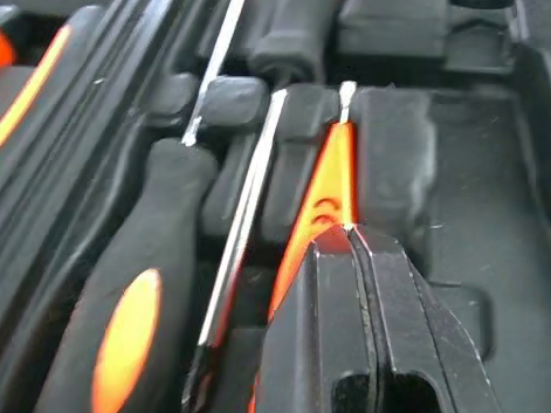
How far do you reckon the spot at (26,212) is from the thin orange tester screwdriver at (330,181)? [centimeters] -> About 7.1 cm
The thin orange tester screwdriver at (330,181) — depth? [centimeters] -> About 11.3 cm
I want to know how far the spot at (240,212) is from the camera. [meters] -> About 0.114 m
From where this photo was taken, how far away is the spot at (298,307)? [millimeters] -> About 68 mm
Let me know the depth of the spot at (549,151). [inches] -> About 4.7 in
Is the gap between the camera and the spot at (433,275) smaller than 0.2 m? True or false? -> True
